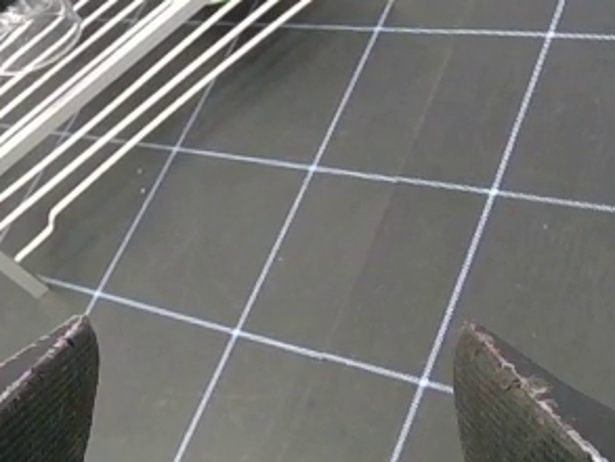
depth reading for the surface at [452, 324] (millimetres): 397
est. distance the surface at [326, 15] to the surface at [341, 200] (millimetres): 152
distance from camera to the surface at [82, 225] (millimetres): 528
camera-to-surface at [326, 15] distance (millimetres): 548
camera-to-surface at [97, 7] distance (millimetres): 614
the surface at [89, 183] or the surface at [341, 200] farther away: surface at [89, 183]
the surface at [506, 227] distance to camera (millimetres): 414
